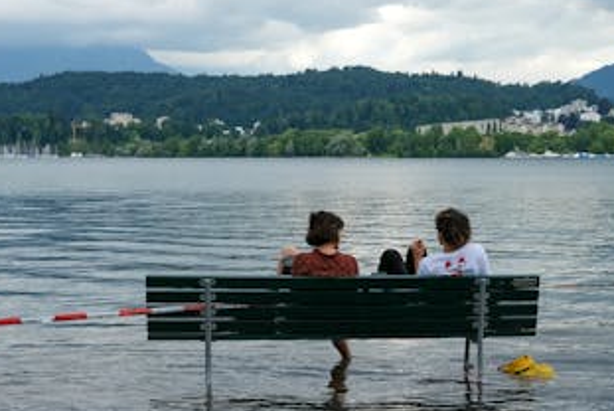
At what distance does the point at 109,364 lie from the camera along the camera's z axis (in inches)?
628

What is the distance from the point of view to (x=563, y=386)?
13741 millimetres

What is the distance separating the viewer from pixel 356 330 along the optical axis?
40.3 ft

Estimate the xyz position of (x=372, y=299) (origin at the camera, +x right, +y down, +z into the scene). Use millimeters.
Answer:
(649, 928, 12275)

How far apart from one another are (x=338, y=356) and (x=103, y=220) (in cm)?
4244

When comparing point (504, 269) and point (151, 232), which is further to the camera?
point (151, 232)

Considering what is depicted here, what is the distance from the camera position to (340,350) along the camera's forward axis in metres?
14.7

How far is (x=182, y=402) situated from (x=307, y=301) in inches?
71.4

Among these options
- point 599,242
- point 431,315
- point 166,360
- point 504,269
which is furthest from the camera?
point 599,242

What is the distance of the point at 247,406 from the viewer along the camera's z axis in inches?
492

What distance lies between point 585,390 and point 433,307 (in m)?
2.22

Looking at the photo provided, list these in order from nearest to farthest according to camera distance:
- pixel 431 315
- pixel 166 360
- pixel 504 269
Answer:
pixel 431 315 < pixel 166 360 < pixel 504 269

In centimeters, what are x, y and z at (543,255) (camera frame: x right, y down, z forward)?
(733, 156, 3809)

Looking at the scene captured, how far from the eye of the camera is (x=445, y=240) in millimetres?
13706

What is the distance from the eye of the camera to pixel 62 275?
30427 mm

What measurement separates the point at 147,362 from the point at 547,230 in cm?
3729

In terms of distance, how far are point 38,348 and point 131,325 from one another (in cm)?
310

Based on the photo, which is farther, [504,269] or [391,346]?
[504,269]

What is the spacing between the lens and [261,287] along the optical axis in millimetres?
12246

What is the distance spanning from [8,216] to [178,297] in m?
49.8

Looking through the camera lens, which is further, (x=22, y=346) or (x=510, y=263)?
(x=510, y=263)

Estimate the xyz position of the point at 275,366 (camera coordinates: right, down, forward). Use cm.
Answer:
(-39, 201, 1553)

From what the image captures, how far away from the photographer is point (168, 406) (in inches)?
500
